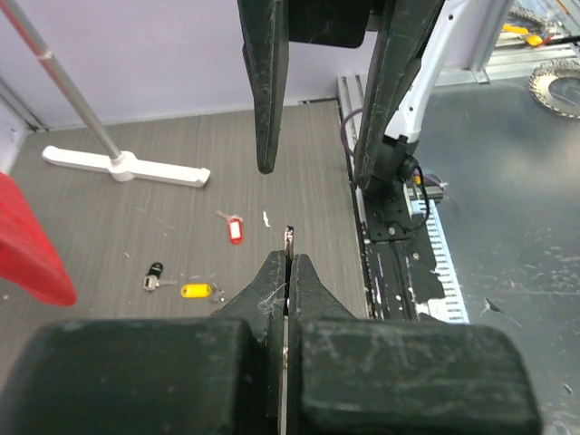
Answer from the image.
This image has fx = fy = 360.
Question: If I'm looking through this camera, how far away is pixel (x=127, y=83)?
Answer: About 77.2 centimeters.

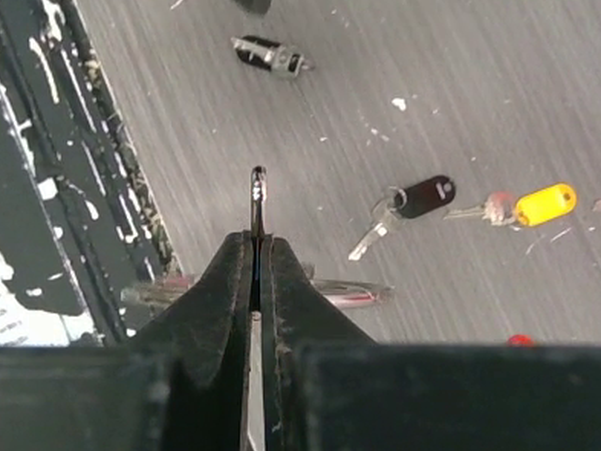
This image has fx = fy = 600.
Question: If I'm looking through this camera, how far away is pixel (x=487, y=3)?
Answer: About 44.8 centimeters.

